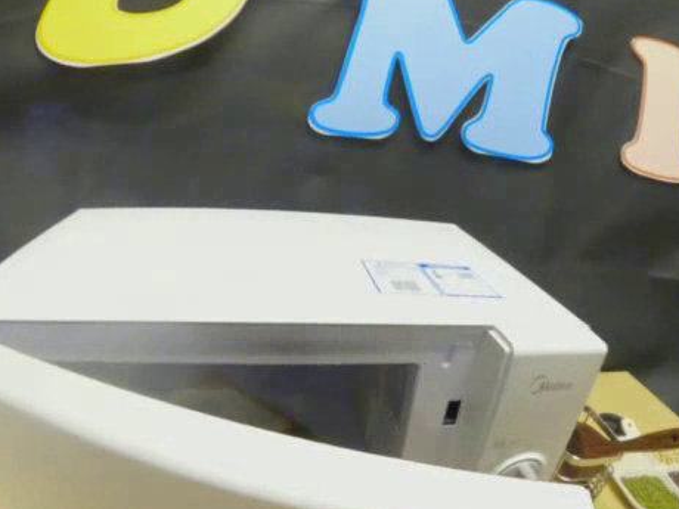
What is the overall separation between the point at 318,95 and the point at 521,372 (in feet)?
1.519

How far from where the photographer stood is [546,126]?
24.61 inches

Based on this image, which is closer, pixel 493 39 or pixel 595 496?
pixel 595 496

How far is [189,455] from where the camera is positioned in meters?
0.140

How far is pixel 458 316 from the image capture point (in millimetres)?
282

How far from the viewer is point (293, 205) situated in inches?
24.31

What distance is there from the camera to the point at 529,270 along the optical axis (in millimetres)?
703

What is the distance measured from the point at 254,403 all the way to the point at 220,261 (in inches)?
7.56

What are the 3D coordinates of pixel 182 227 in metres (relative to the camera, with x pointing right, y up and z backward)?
(-0.140, 0.031, -0.405)

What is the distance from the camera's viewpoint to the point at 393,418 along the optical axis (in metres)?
0.341

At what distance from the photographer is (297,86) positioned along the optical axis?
564 mm

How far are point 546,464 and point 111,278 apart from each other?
0.349 meters

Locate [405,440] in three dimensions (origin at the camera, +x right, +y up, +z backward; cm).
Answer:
(4.3, -15.0, -31.0)

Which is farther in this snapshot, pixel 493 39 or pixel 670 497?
pixel 493 39

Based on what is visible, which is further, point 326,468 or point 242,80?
point 242,80

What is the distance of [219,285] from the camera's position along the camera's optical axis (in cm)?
29.0

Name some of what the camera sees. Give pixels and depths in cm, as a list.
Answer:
- white microwave [253,279]: 30.6 cm
- microwave door [223,492]: 13.3 cm

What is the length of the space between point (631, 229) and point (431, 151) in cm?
38.0
